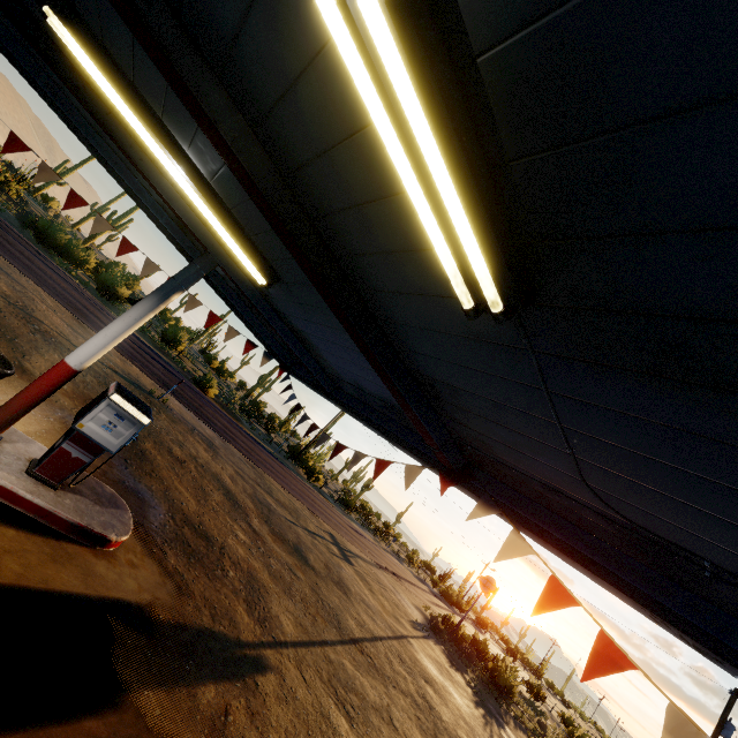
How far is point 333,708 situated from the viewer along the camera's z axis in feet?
22.6

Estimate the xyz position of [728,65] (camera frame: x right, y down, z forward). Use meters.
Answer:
(0.78, -0.66, 0.80)

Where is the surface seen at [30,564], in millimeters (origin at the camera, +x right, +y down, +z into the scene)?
(-3869, 2235, 4219)

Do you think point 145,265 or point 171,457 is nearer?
point 145,265

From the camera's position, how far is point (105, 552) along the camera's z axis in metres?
5.39

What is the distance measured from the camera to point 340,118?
1791 millimetres

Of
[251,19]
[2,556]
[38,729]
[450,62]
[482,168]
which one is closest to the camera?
[450,62]

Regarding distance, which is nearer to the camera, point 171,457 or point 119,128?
point 119,128

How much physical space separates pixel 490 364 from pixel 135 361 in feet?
54.7

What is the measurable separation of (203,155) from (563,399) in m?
3.74

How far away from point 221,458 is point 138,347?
887 centimetres

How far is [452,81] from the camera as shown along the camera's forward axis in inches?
47.7

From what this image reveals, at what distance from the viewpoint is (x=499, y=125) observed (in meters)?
1.25

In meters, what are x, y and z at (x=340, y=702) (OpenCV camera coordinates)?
(-0.56, 6.58, 7.28)

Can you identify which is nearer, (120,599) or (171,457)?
(120,599)

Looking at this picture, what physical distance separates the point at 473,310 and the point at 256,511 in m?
12.9

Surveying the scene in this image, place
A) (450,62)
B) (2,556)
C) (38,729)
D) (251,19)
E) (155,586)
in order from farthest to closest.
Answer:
(155,586) → (2,556) → (38,729) → (251,19) → (450,62)

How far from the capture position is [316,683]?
7141mm

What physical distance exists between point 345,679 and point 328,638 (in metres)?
1.24

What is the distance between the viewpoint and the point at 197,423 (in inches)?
620

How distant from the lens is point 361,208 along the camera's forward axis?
87.3 inches

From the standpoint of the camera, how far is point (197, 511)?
29.6 feet

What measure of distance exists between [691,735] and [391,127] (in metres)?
3.66
